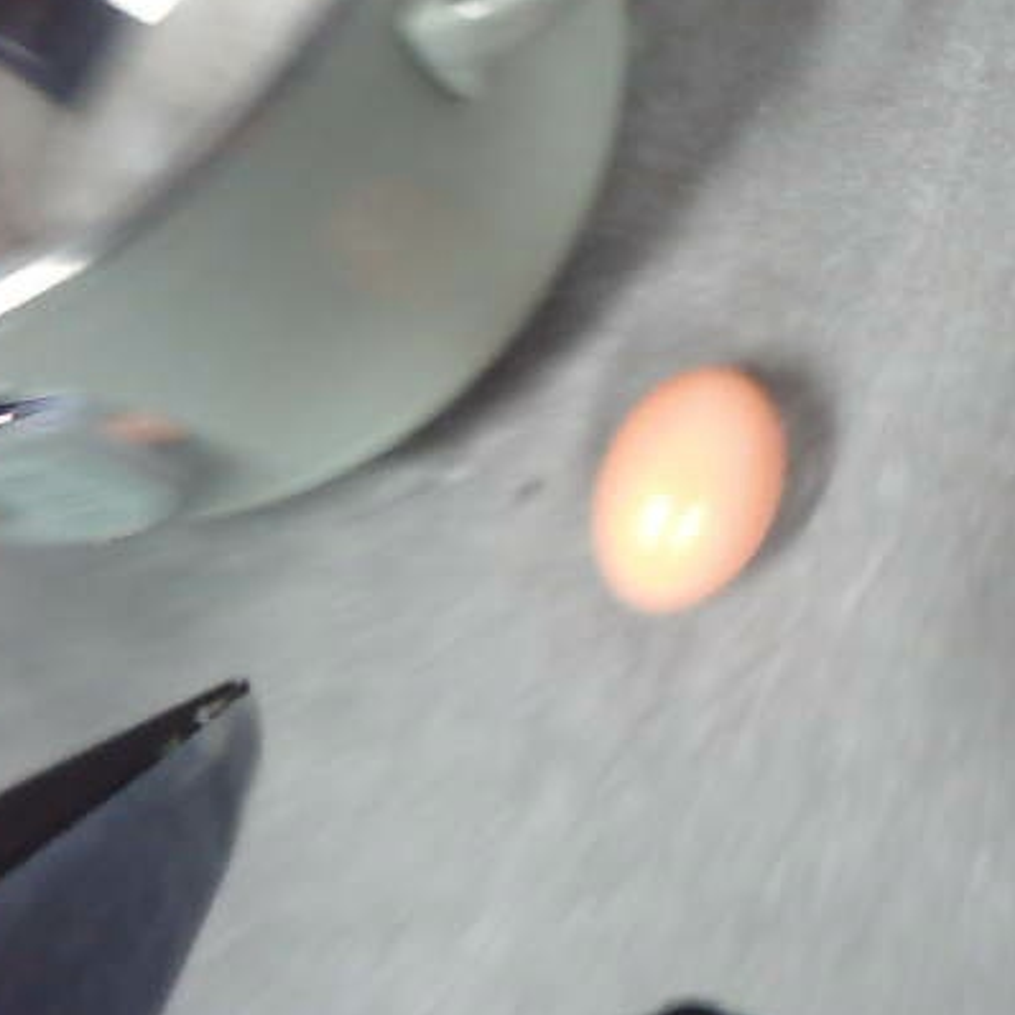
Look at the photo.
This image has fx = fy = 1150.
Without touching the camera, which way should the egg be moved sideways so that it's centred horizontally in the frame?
left

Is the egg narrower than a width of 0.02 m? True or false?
false

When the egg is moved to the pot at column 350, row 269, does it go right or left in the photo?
left

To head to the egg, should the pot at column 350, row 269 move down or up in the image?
down

